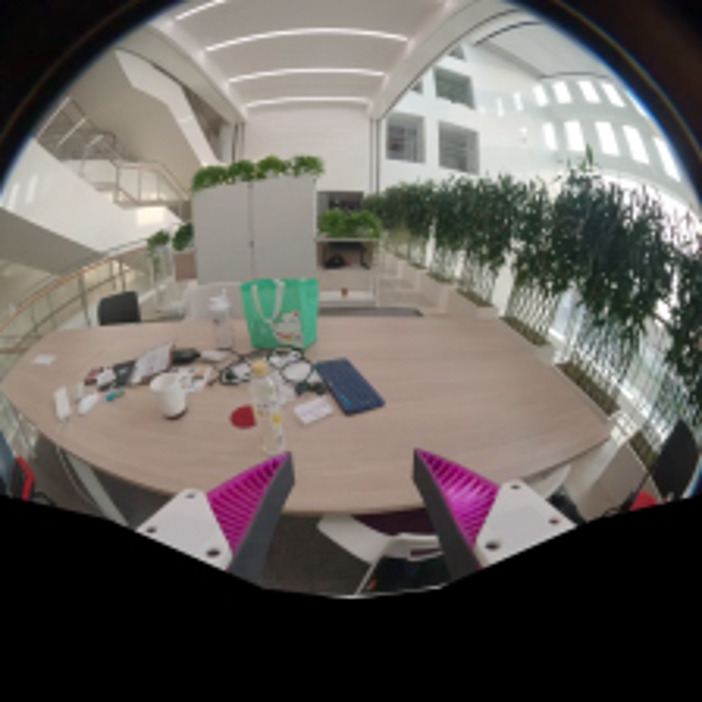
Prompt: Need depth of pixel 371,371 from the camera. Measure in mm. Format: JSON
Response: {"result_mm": 909}

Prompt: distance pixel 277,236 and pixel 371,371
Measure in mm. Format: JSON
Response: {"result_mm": 2754}

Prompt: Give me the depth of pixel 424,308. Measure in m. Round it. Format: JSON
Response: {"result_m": 3.68}

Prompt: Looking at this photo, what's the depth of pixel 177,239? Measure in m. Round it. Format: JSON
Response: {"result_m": 3.00}

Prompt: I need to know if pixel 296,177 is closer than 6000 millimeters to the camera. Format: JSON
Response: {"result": true}

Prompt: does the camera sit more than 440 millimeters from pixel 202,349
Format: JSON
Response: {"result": true}

